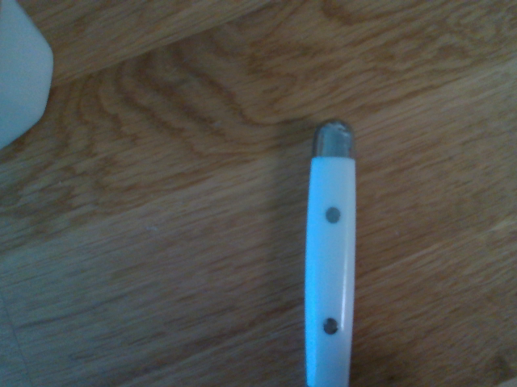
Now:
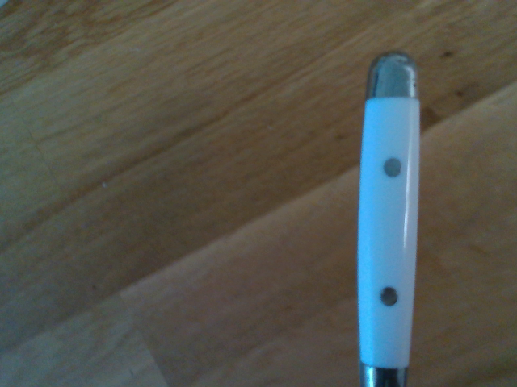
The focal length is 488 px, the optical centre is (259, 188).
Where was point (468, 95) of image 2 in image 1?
out of view
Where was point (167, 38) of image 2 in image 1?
[193, 220]
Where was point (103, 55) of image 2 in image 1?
[113, 229]
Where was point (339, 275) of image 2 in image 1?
out of view
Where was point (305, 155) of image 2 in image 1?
out of view
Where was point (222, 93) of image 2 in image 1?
[250, 296]
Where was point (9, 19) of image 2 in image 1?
[3, 168]
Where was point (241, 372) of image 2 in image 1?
out of view
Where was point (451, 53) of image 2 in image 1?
out of view
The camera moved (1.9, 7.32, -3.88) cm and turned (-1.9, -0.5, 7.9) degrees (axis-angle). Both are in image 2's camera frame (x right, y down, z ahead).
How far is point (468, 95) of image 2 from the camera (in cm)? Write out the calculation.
Same point in image 1: out of view, so can't triangulate
Depth: about 20.7 cm
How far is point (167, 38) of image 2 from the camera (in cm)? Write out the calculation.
Same point in image 1: (193, 220)
Lens distortion: small
With the camera's turn undone = (193, 220) rotated by (1.9, 0.5, -7.9) degrees = (201, 212)
Shift in y = 212 - 38 = 174 px
Pixels from centre = 212 - 188 = 24 px
Depth = (focal length * move down - pixels from centre * move ahead) / shift = (488 * 7.32 - 24 * (-3.88)) / 174 = (3572.16 - (-93.12)) / 174 = 3665.28 / 174 = 21.1 cm
